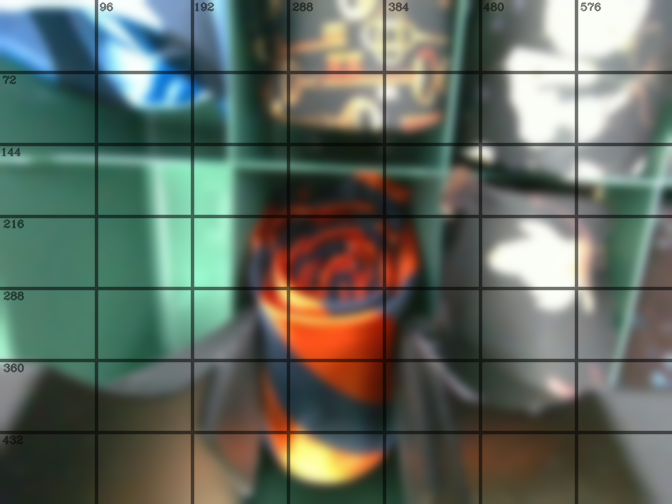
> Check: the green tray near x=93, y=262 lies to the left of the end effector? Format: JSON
{"value": true}
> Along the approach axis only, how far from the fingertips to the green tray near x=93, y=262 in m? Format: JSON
{"value_m": 0.008}
